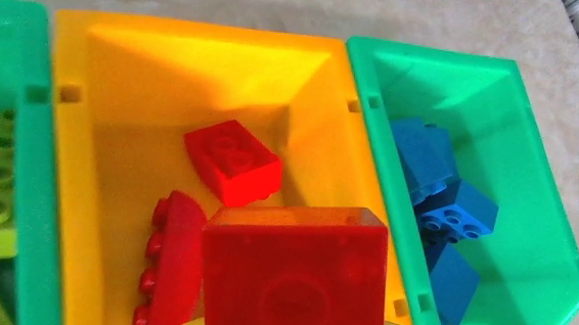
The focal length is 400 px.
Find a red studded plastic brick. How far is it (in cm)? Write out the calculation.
Pixel: (294, 281)
Edges: (205, 320), (384, 320)
Apparent size = 384 − 205 = 179 px
Physical size ≈ 2.9 cm
Distance = focal length × physical size / apparent size = 400 × 2.9 / 179 = 6.5 cm
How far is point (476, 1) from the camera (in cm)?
37.8
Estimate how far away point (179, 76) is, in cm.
17.5
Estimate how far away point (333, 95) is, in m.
0.182
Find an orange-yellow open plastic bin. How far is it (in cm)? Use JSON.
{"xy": [124, 68], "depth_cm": 16.0}
